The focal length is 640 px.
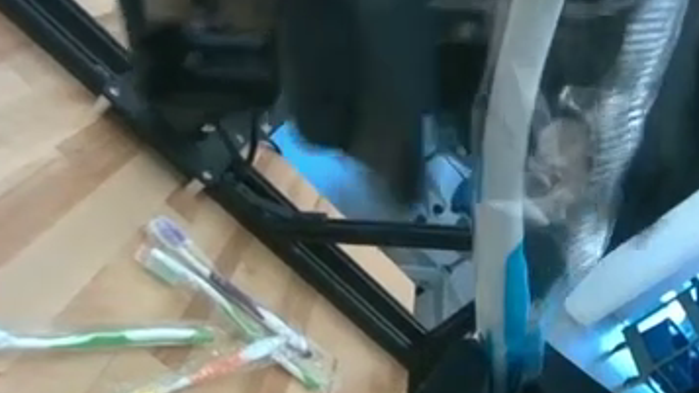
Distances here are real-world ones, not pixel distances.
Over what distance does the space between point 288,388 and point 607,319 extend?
16.078 feet

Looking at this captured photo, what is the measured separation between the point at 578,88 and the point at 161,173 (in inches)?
22.36

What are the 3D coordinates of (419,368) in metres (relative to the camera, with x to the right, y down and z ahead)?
(0.081, 0.196, 0.706)

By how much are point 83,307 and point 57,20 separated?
0.311 metres

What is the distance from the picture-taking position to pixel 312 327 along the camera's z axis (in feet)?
2.067

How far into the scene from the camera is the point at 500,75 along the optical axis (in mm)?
87

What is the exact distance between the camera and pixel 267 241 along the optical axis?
2.186 ft

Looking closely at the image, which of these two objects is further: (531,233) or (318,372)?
(318,372)

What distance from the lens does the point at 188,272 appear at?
0.546 m

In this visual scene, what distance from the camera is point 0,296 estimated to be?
41.5 centimetres

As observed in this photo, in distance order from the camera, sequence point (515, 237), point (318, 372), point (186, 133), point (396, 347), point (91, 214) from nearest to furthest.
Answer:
point (515, 237), point (91, 214), point (318, 372), point (186, 133), point (396, 347)

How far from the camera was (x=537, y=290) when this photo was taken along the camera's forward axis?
0.090m

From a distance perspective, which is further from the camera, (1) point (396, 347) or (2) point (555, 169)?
(1) point (396, 347)

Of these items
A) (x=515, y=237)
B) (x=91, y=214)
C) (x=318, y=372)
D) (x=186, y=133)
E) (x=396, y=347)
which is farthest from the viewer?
(x=396, y=347)

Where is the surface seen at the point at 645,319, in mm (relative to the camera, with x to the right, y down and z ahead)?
(2388, 991, 4787)

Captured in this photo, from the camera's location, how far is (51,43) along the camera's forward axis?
61.7 centimetres

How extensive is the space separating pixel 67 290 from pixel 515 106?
0.430m

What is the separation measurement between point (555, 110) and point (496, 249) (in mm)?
23

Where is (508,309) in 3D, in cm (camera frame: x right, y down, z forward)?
(2.3, 1.6, 8.8)

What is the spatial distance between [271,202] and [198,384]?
0.792ft

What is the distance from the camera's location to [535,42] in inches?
3.36

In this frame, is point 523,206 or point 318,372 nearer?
point 523,206

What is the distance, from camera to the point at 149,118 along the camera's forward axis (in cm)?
62.6
